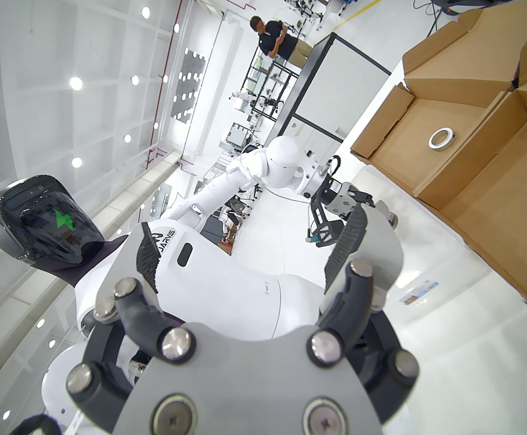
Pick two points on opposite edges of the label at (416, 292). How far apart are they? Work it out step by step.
True span: about 6.1 cm
Edges: (402, 302), (430, 283)
Span in the image = sqrt((430 - 402)^2 + (302 - 283)^2) = 34 px
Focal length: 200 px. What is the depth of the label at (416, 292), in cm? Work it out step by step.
Distance = focal length * true span / span in the image = 200 * 6.1 / 34 = 35.9 cm
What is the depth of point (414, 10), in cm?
164.6
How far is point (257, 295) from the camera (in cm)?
47.9
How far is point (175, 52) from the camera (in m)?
5.867
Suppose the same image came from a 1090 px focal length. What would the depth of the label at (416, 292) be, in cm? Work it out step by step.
Distance = focal length * true span / span in the image = 1090 * 6.1 / 34 = 195.6 cm
